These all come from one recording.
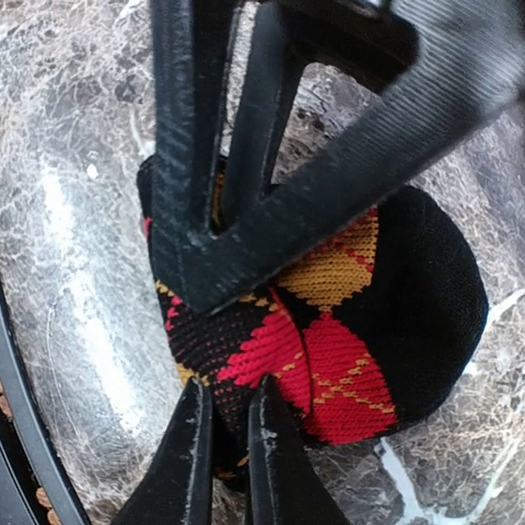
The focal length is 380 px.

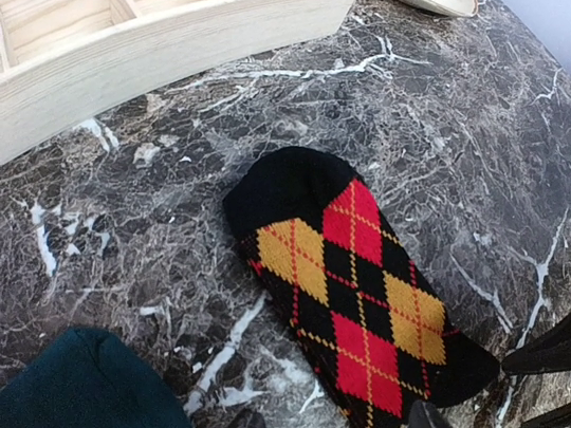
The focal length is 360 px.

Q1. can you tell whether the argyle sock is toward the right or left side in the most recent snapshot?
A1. right

